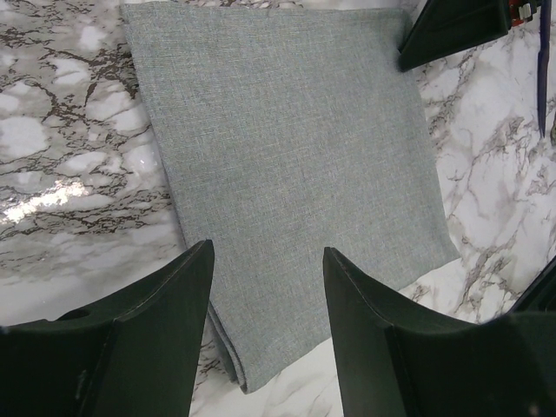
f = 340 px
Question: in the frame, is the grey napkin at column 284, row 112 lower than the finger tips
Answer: no

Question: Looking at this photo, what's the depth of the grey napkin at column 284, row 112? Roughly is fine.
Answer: 26 centimetres

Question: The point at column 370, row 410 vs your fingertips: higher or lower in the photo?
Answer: lower

